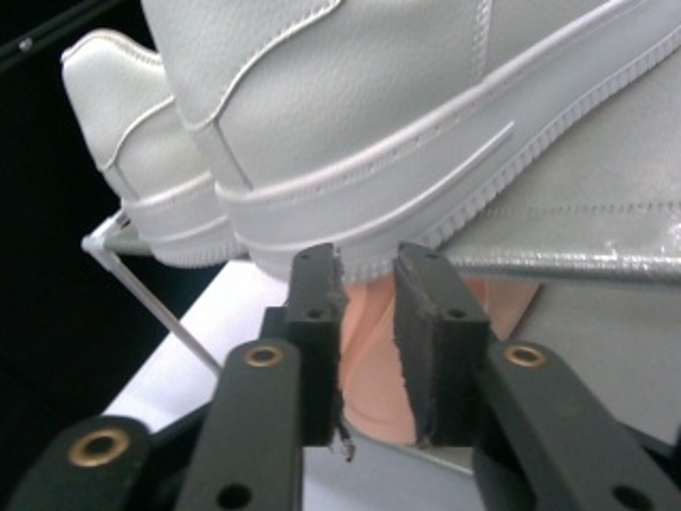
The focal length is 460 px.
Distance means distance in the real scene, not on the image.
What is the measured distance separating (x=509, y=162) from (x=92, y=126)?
0.152m

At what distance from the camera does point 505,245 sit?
0.134 meters

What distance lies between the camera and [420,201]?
0.140 meters

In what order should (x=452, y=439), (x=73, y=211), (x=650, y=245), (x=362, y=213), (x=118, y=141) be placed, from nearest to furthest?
(x=452, y=439)
(x=650, y=245)
(x=362, y=213)
(x=118, y=141)
(x=73, y=211)

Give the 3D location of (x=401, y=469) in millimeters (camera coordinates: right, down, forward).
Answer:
(39, 140, 303)

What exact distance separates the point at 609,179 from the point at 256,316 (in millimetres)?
408

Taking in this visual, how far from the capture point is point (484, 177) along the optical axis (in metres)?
0.144

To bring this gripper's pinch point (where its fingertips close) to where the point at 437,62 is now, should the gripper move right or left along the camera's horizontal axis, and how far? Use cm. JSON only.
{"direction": "right", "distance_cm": 2.1}

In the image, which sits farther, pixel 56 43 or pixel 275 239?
pixel 56 43

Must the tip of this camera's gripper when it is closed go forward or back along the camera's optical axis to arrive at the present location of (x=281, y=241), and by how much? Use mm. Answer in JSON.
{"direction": "forward", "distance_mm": 40}

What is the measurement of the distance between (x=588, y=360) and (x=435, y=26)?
251mm

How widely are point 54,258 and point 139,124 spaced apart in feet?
3.697

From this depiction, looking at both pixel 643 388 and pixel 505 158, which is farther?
pixel 643 388

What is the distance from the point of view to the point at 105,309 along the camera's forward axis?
121.9 cm

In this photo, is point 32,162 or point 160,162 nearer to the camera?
point 160,162

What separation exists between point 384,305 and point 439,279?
0.999 feet

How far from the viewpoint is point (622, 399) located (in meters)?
0.270

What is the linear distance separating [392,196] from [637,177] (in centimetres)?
6.9

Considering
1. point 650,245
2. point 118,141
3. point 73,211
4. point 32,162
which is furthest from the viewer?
point 73,211

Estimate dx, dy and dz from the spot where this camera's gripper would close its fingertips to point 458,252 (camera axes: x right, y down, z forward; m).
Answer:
(0.030, -0.007, 0.029)

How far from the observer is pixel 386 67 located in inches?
4.92

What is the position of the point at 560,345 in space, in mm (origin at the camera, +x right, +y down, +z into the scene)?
(146, 60, 311)

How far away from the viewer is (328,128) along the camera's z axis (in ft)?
0.431

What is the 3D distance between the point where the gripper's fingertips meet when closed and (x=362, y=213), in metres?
0.034

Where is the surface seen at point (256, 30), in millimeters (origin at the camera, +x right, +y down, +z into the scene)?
(-23, -60, 123)

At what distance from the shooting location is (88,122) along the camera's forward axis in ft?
0.570

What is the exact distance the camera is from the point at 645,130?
0.146 m
